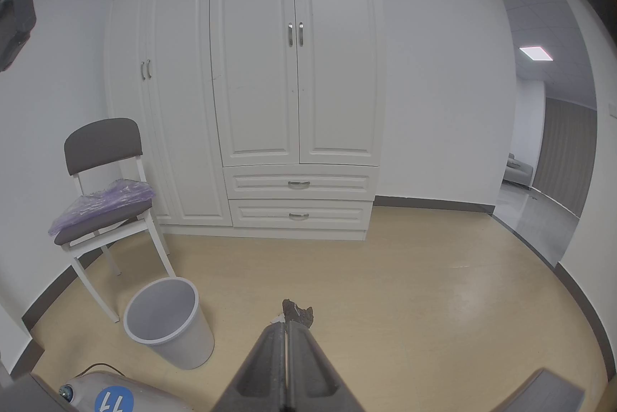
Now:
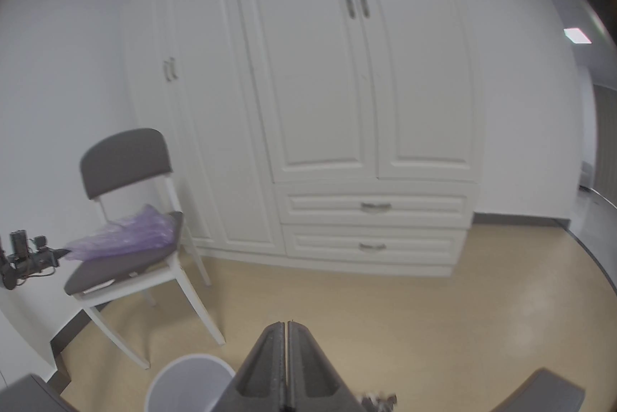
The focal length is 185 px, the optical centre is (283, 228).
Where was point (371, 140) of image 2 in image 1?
[295, 135]
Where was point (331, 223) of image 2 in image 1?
[267, 197]
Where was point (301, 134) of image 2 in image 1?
[245, 129]
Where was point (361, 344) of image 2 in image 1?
[289, 284]
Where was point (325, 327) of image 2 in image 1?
[262, 275]
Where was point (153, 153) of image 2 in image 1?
[128, 138]
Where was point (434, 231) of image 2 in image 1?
[345, 203]
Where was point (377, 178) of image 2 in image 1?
[299, 163]
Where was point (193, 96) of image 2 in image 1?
[163, 94]
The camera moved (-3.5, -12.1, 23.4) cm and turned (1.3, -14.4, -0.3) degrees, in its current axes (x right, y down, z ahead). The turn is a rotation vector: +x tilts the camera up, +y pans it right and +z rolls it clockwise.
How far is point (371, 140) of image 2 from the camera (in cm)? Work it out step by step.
In image 1: (295, 135)
Lens distortion: too large to triangulate
Depth by eye ≈ 54.8 cm
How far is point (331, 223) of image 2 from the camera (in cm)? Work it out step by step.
In image 1: (267, 197)
Lens distortion: small
With the camera's turn undone = (267, 197) rotated by (-1.3, 14.4, 0.3) degrees = (314, 201)
Parallax in y = 201 − 223 = -22 px
Pixels from centre = 201 − 228 = -27 px
Depth = (focal length × move down − pixels from centre × move ahead) ÷ parallax = (185 × (-12.1) − (-27) × 23.4) ÷ (-22) = (-2238.5 − (-631.8)) ÷ (-22) = -1606.7 ÷ (-22) = 73.0 cm
